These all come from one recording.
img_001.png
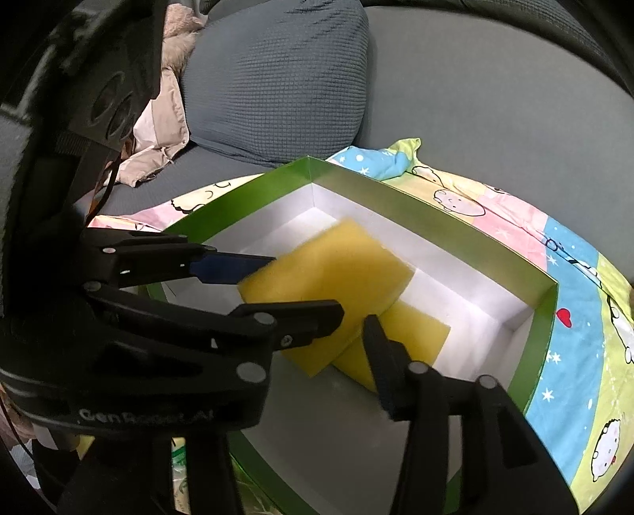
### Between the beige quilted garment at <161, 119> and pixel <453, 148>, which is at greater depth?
The beige quilted garment at <161, 119> is the farther one.

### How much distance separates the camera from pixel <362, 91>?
About 0.327 m.

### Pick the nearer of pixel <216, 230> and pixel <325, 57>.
It's pixel <216, 230>.

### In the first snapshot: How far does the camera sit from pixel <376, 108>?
0.387 m.

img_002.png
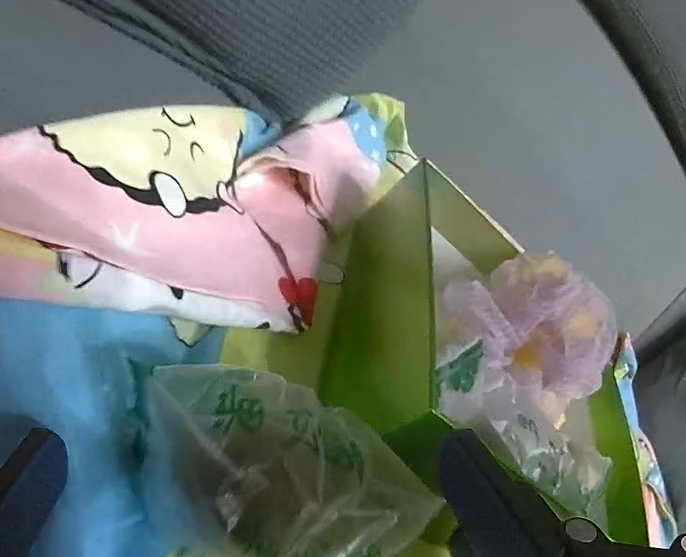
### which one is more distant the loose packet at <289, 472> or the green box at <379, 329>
The farther one is the green box.

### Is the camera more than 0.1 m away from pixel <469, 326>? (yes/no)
yes

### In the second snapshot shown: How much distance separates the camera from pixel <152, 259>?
Estimated at 0.166 m.

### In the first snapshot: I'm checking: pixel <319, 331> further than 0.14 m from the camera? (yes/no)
no

